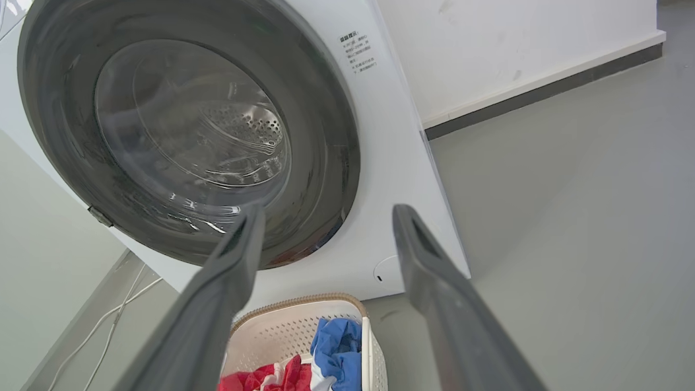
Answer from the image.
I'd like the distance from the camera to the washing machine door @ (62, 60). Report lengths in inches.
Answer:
15.0
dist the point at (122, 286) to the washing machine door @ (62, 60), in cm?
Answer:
116.8
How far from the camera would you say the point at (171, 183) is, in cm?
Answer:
56.6
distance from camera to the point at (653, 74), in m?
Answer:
0.888
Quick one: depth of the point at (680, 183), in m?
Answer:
0.636
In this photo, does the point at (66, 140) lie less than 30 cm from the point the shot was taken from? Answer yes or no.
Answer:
no
